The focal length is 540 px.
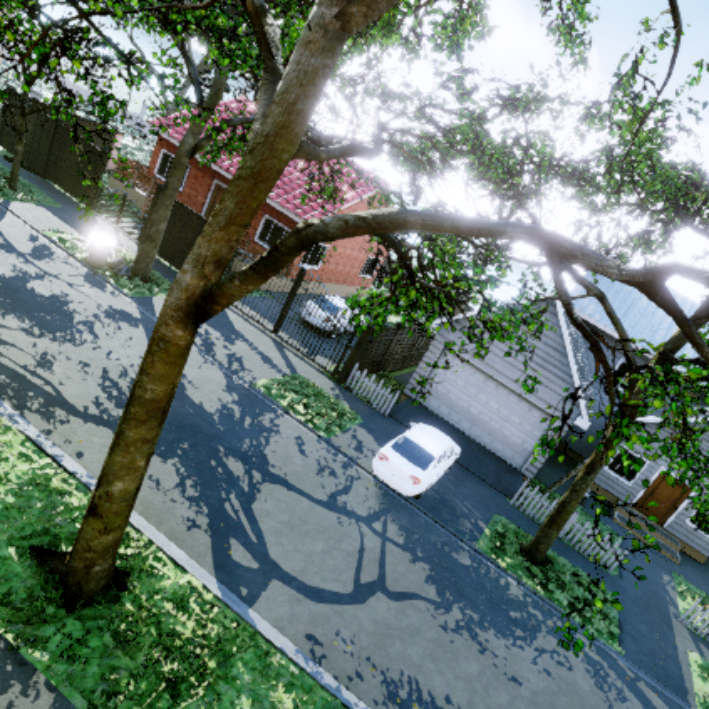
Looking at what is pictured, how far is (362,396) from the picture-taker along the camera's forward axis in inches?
789

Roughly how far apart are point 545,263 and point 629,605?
1104cm

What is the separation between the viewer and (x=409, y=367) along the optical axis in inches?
1074

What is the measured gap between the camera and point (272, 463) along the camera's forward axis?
13.5 m

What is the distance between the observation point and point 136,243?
24057 mm

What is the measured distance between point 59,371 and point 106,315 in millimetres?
4074

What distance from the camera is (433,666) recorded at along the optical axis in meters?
9.53

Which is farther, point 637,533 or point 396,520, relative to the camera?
point 637,533

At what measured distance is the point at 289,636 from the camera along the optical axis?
8.83 meters

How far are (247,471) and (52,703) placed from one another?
665 cm

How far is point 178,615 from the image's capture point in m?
8.18

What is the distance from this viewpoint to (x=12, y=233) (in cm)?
1918

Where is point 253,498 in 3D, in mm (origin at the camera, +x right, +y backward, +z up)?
(-2210, -11891, -3266)

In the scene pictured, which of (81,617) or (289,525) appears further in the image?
(289,525)

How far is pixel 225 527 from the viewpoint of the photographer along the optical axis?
34.9ft

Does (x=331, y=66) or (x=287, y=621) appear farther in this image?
(x=287, y=621)

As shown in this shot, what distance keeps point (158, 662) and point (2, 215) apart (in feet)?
59.5

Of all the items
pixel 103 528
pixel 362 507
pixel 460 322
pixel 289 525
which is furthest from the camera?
pixel 460 322

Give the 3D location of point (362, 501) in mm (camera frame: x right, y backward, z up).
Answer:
(245, -13807, -3940)

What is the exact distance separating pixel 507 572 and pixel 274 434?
747cm

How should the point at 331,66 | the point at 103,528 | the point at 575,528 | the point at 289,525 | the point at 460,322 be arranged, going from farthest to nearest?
the point at 460,322 → the point at 575,528 → the point at 289,525 → the point at 103,528 → the point at 331,66

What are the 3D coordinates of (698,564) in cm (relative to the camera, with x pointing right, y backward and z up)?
(1479, -2086, -901)

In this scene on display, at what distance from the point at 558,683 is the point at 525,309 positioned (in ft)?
27.0
